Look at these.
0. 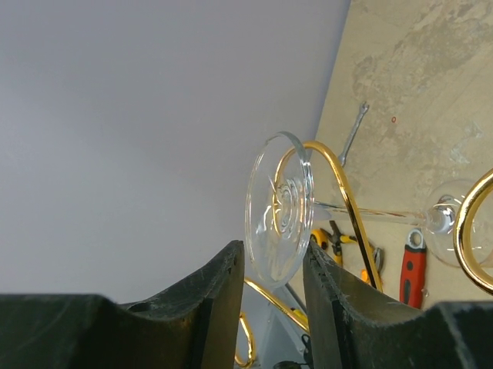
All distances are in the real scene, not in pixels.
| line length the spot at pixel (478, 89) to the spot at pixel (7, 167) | 72.9 cm |
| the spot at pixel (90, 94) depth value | 59.2 cm |
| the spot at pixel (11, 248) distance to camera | 63.9 cm |
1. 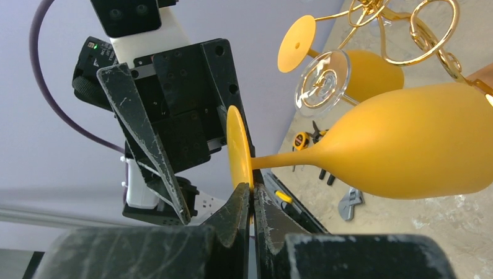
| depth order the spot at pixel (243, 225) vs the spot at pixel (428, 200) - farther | The spot at pixel (428, 200) |
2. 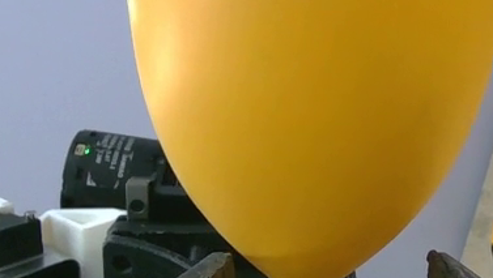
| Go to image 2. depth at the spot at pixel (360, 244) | 12.3 cm |
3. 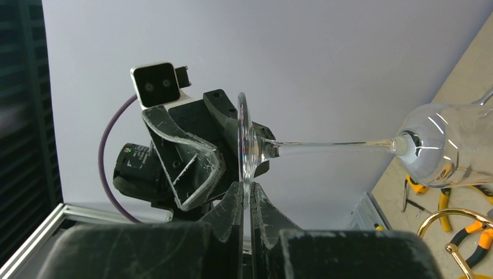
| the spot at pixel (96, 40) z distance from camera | 56.5 cm |
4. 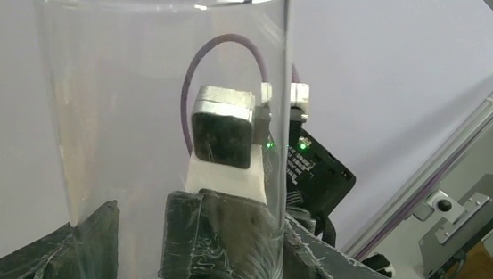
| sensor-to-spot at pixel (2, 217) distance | 66.7 cm |
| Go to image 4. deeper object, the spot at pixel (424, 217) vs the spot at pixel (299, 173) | The spot at pixel (424, 217) |
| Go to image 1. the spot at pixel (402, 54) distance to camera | 60.8 cm |
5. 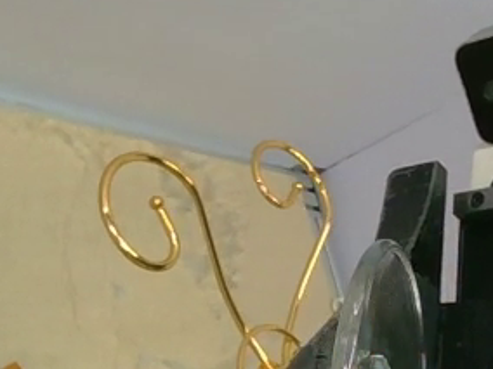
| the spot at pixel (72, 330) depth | 67.5 cm |
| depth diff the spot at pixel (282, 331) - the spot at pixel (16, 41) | 12.5 cm |
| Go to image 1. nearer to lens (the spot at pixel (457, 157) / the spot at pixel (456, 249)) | The spot at pixel (457, 157) |
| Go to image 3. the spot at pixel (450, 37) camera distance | 54.8 cm |
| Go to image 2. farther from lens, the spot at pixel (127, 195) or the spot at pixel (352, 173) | The spot at pixel (127, 195) |
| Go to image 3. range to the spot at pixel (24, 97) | 205.8 cm |
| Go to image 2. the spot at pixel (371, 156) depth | 10.6 cm |
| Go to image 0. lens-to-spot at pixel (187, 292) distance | 8.5 cm |
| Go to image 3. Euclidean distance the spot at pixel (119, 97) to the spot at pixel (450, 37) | 78.1 cm |
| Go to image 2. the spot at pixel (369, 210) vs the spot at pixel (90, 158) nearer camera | The spot at pixel (369, 210) |
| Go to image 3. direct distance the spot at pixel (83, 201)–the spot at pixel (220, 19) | 72.3 cm |
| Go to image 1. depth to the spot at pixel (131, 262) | 3.1 cm |
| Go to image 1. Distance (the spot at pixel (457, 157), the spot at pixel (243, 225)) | 14.0 cm |
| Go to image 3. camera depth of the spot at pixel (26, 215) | 235.4 cm |
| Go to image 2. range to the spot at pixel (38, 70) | 84.7 cm |
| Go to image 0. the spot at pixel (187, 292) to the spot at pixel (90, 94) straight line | 59.3 cm |
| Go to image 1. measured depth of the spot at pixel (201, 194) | 59.8 cm |
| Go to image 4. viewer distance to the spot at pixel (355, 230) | 78.9 cm |
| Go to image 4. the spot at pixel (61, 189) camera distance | 66.8 cm |
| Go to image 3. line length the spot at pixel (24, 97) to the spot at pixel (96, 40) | 213.8 cm |
